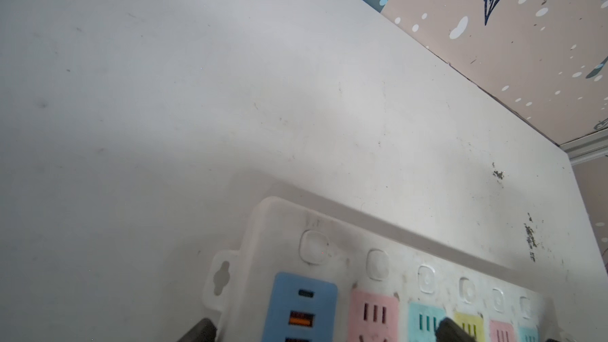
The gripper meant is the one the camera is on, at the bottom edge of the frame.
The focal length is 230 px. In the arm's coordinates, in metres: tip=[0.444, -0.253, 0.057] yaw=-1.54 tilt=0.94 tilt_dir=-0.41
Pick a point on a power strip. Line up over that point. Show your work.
Power strip: pixel (334, 302)
Where the gripper would land: (313, 328)
Error right in the picture ≈ 0.010 m
Error up in the picture ≈ 0.010 m
Picture right, in the arm's axes = (cos(yaw), sin(yaw)) = (cos(-1.54), sin(-1.54)) = (0.031, -1.000)
Picture up, in the arm's axes = (-sin(yaw), cos(yaw)) = (1.000, 0.031)
Move = error right · picture right + error up · picture up = 0.010 · (0.031, -1.000) + 0.010 · (1.000, 0.031) = (0.010, -0.010) m
Goal = tip + move = (0.444, -0.253) + (0.010, -0.010) = (0.454, -0.263) m
Length of the move = √(0.010² + (-0.010)²) = 0.014 m
Lined up to begin with (within 0.02 m)? 0.014 < 0.02, so yes
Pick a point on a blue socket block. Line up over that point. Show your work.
Blue socket block: pixel (424, 316)
Where the gripper would land: (313, 328)
Error right in the picture ≈ 0.077 m
Error up in the picture ≈ 0.001 m
Picture right, in the arm's axes = (cos(yaw), sin(yaw)) = (cos(-1.54), sin(-1.54)) = (0.031, -1.000)
Picture up, in the arm's axes = (-sin(yaw), cos(yaw)) = (1.000, 0.031)
Move = error right · picture right + error up · picture up = 0.077 · (0.031, -1.000) + 0.001 · (1.000, 0.031) = (0.003, -0.077) m
Goal = tip + move = (0.444, -0.253) + (0.003, -0.077) = (0.447, -0.330) m
Length of the move = √(0.003² + (-0.077)²) = 0.077 m
Lined up to begin with (within 0.02 m)? 0.077 ≥ 0.02, so no
